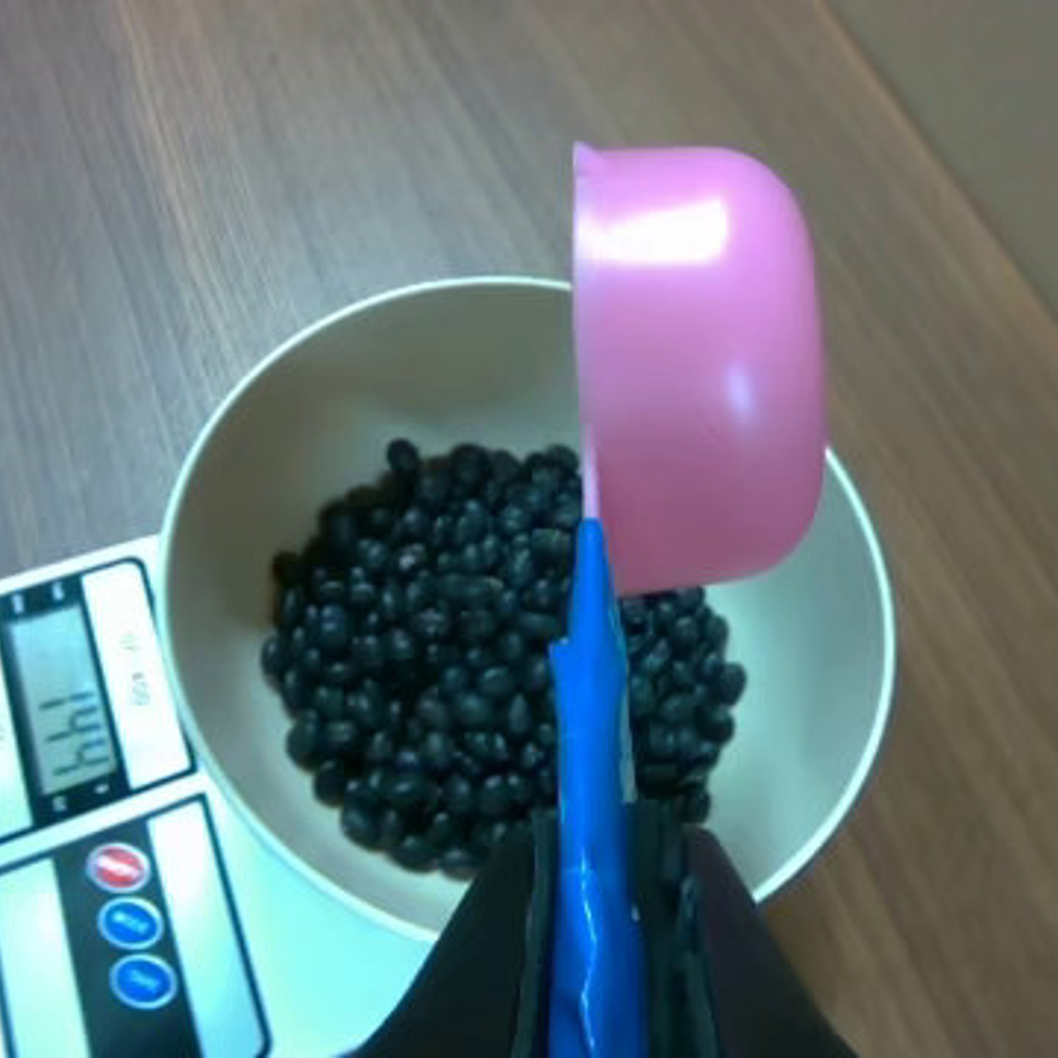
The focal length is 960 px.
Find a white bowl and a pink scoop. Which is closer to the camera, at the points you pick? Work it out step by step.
White bowl: pixel (433, 365), depth ≈ 26.3 cm
Pink scoop: pixel (695, 268), depth ≈ 12.4 cm
Comparison: 12.4 < 26.3
Answer: pink scoop
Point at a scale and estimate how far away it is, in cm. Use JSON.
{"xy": [160, 944], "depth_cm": 23.4}
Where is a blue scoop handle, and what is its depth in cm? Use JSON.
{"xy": [598, 1009], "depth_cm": 7.3}
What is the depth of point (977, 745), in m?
0.34
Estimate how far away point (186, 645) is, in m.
0.20
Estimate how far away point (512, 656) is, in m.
0.25
